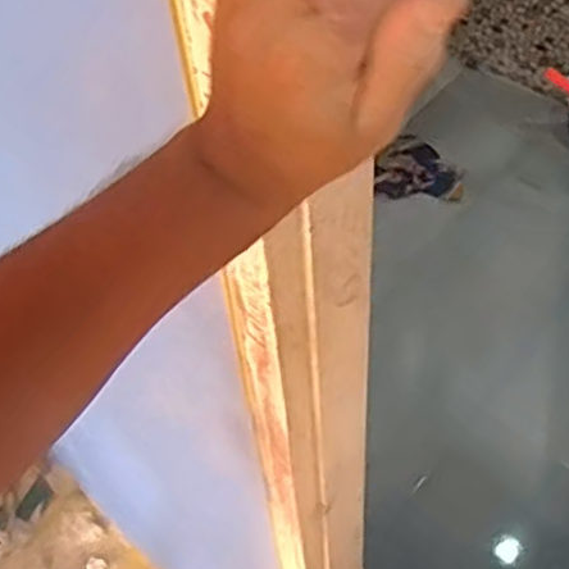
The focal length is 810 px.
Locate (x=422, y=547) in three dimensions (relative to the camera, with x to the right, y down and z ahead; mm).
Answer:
(408, 769, 2543)

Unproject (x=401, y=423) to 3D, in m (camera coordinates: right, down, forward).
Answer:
(0.347, 0.402, 2.488)

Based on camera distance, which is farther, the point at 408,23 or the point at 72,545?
the point at 72,545

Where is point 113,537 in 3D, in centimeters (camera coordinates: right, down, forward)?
(-42.3, 61.4, 210.2)

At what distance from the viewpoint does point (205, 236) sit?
1.114ft

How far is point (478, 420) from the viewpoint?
2.423 m

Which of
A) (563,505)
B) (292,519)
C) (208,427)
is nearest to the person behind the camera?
(292,519)

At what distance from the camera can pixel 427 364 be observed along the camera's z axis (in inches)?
96.10

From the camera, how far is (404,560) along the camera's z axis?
253.7 centimetres

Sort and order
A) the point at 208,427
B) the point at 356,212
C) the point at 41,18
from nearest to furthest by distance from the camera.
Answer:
the point at 356,212
the point at 41,18
the point at 208,427

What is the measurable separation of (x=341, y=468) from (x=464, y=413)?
5.298ft

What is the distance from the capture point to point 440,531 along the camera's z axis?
254.2cm

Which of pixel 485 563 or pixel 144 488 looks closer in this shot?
pixel 144 488

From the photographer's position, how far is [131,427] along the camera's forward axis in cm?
177.8

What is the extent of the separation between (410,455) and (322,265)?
198.5 centimetres

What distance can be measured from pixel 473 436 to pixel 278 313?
200.1cm

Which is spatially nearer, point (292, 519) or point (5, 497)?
point (292, 519)

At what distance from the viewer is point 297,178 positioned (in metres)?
0.320

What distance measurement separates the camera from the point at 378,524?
2.542 meters

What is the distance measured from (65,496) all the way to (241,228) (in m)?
1.928

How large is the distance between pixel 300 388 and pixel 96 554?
5.277ft

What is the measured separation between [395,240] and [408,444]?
27.81 inches

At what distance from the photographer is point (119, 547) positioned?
6.936 ft
